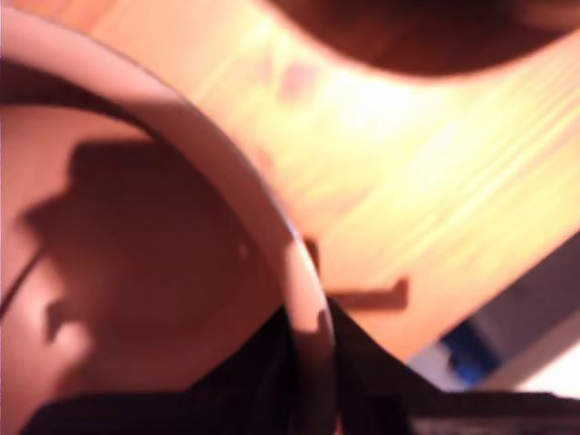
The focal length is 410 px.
The point at [246, 140] — depth? (in centimetres) Just the number. 17.6
Find the depth of the point at [443, 71]. (in centimetres) Just the number. 17.3
Tell me the distance from the viewpoint to the point at [257, 152]. (in centimetres) Just the number. 17.8
What depth would a depth sensor at the camera report for the point at [294, 206]? (in centimetres) Just the number. 18.4
In this picture, how far from the camera is the point at [385, 294]? (in centimetres) Just the number. 19.6
